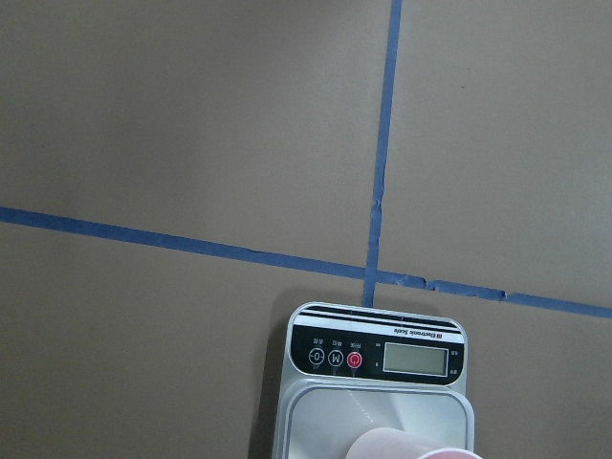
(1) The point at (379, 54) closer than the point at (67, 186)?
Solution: no
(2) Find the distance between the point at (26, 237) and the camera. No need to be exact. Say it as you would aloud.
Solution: thirty centimetres
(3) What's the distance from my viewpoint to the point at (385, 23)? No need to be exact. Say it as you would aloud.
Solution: forty centimetres
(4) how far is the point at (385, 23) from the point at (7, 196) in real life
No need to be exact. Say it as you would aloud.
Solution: thirty-four centimetres
